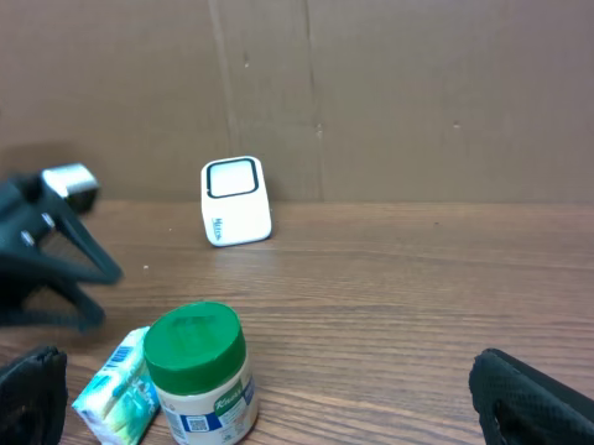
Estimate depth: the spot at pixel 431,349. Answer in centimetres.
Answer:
About 34.4 cm.
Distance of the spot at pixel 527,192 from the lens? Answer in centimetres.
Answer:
About 56.4 cm.
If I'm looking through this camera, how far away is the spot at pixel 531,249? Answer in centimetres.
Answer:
About 46.5 cm.
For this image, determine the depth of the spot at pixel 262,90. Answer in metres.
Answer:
About 0.608 m.
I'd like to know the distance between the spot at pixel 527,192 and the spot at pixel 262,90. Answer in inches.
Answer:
About 16.0 in.
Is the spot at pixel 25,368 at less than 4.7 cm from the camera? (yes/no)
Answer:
No.
